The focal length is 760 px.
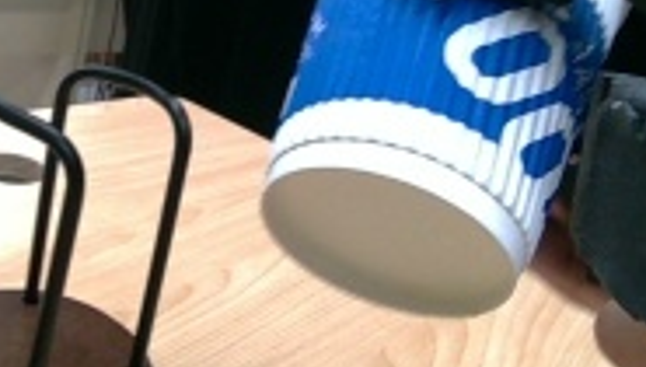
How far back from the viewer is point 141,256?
1.415 feet

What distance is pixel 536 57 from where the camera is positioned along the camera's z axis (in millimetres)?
163

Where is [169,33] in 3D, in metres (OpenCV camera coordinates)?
(-0.335, -0.327, 1.604)

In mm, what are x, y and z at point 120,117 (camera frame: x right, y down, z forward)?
(-174, -56, 630)

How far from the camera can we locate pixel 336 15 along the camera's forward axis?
0.577 ft

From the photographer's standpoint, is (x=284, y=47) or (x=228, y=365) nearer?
(x=228, y=365)

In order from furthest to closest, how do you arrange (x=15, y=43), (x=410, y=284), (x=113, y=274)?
1. (x=15, y=43)
2. (x=113, y=274)
3. (x=410, y=284)

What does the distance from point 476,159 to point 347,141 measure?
24 mm

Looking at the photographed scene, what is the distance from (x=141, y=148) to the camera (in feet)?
1.895

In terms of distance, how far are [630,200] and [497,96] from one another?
61 mm

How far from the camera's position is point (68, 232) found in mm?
232

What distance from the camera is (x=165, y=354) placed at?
0.357 meters

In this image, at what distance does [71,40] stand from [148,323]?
175.9 centimetres

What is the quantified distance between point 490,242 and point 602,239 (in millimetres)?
47

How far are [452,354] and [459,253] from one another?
293 millimetres

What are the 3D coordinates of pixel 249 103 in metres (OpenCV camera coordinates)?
(-0.163, -0.176, 1.646)

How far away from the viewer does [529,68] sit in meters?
0.162

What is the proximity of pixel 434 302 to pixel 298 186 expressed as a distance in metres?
0.042

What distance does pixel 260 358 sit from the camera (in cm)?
37.9

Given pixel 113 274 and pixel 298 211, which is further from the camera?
pixel 113 274

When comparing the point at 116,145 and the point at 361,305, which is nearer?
the point at 361,305

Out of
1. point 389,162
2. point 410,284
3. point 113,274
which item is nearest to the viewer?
point 389,162

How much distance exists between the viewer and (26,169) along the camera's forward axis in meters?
0.487
